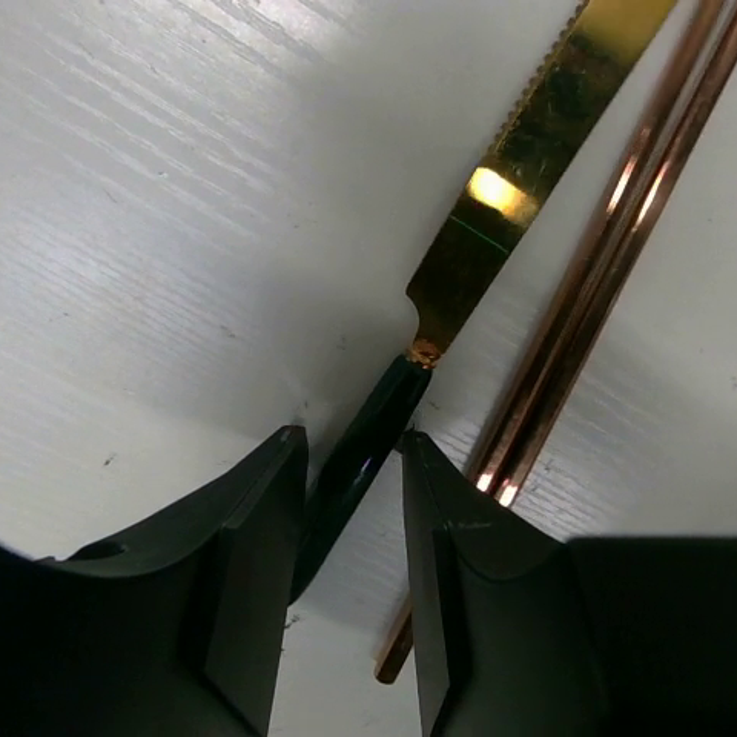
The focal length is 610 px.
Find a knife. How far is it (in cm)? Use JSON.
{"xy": [607, 34], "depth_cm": 11.3}
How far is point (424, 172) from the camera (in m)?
0.124
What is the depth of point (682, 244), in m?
0.131
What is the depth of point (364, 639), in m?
0.180
